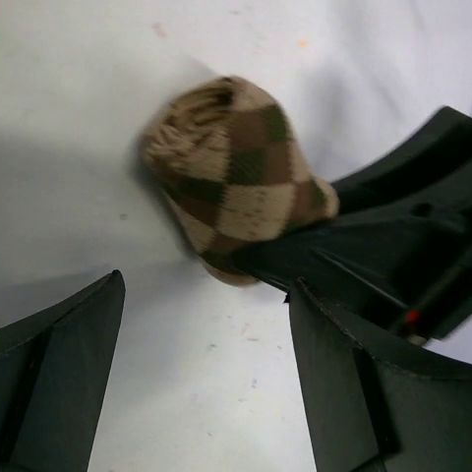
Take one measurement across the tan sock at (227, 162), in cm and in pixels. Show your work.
Physical span ≈ 6.6 cm
Edges: (184, 95), (275, 237)
Span in the image = √((275 - 184)² + (237 - 95)²) = 169 px
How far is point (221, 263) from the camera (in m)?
0.171
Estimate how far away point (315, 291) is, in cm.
12.7
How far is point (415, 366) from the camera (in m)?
0.070
